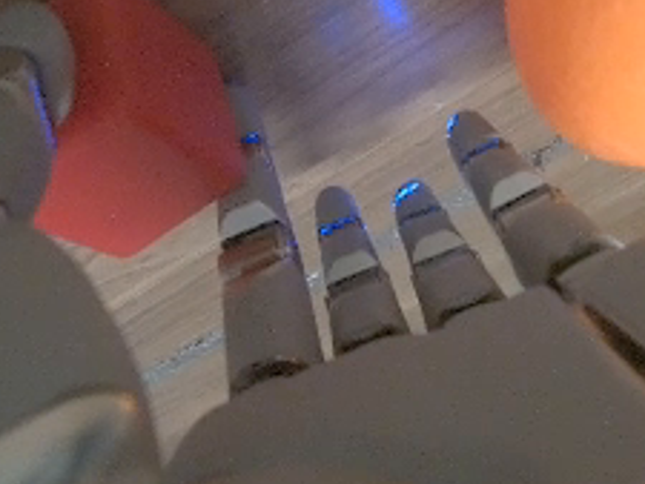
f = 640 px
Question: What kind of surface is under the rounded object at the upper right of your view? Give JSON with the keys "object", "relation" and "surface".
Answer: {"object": "orange rounded object", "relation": "on", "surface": "wood-grained surface"}

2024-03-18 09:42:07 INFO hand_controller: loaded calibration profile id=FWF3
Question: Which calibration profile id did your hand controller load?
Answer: FWF3

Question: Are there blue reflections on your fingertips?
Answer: Yes, there are.

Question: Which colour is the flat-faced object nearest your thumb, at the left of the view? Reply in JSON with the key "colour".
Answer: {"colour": "red"}

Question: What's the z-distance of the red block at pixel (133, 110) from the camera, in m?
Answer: 0.120 m

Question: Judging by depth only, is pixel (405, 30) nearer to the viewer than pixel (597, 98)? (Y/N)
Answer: N

